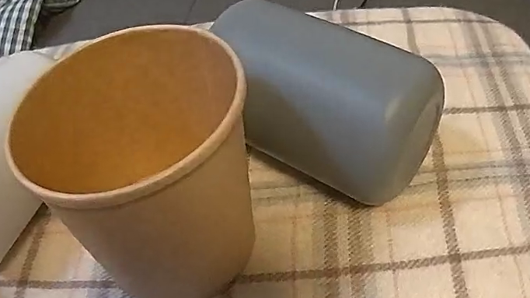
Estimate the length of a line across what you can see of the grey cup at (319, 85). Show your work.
Actual size ≈ 6.7 cm
Endpoints: (288, 166), (343, 26)
Apparent size = √((343 - 288)² + (166 - 26)²) = 150 px
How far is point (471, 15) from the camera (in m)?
0.31
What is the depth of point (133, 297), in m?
0.20
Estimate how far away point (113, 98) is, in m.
0.19
